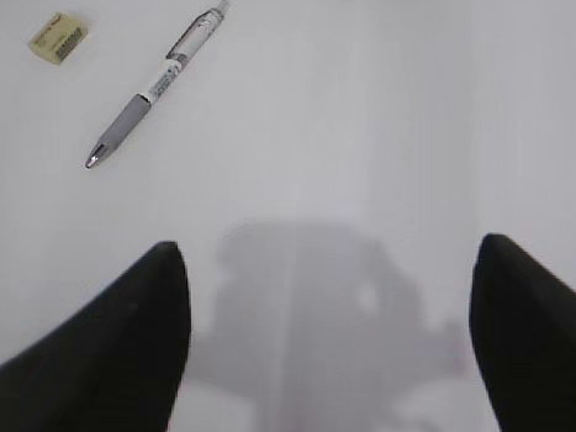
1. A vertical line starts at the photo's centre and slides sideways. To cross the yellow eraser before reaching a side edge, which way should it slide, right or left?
Left
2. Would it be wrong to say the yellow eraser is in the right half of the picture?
Yes
